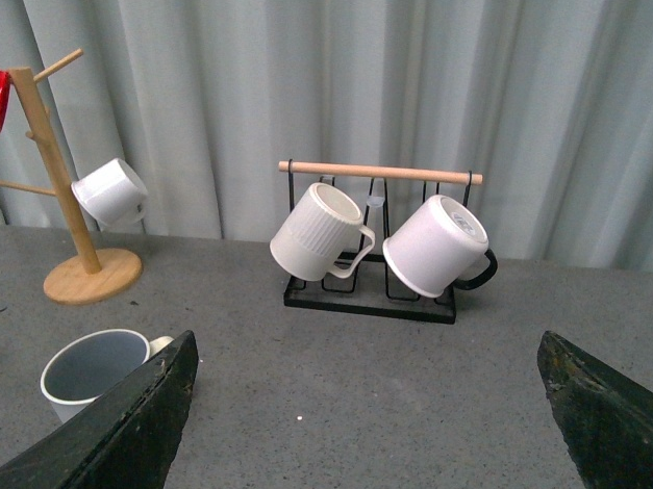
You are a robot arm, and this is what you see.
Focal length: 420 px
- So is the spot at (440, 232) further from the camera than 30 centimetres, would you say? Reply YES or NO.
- YES
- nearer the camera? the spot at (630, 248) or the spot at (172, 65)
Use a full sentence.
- In this photo, of the spot at (630, 248) and the spot at (172, 65), the one closer to the camera is the spot at (172, 65).
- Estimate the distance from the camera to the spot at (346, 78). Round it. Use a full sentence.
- The camera sees the spot at (346, 78) at a depth of 58 centimetres.
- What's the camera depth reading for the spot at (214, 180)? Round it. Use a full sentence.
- The z-distance from the camera to the spot at (214, 180) is 67 centimetres.
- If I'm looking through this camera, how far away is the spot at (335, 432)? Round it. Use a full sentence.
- The distance from the camera to the spot at (335, 432) is 39 centimetres.
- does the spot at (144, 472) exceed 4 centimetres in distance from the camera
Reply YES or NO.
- YES
